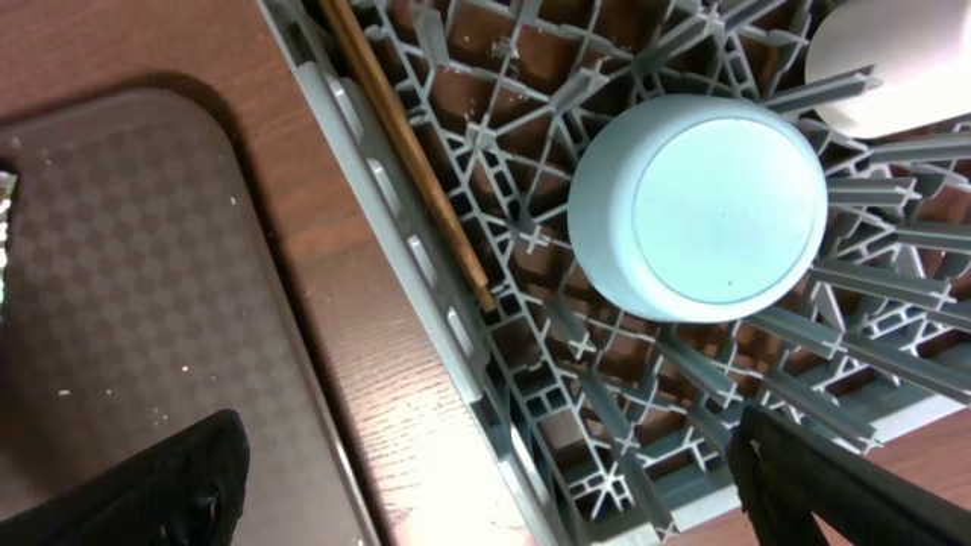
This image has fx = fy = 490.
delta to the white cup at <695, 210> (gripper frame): 0.09 m to the right, 0.01 m up, 0.13 m forward.
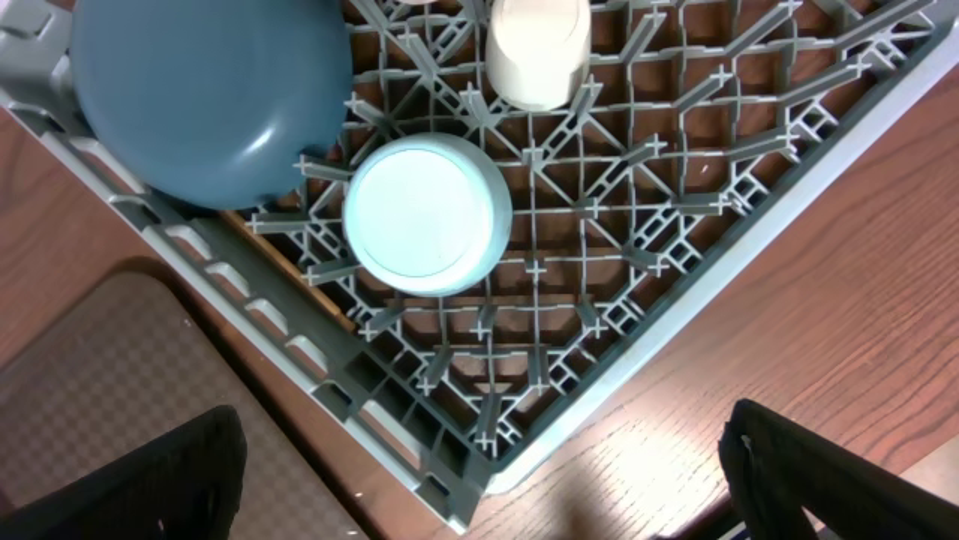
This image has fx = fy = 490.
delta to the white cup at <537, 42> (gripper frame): 0.03 m to the right, 0.07 m up, 0.24 m forward.
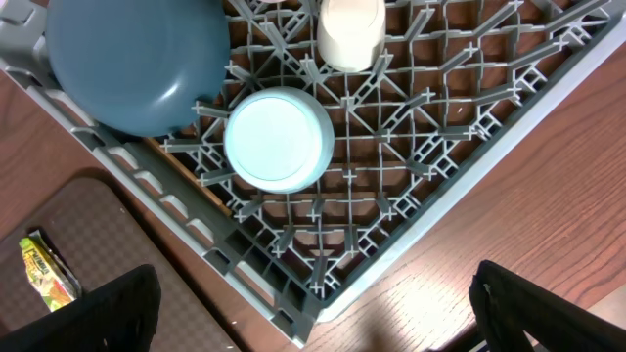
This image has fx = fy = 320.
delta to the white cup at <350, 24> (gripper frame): 0.03 m to the right, 0.08 m up, 0.24 m forward.
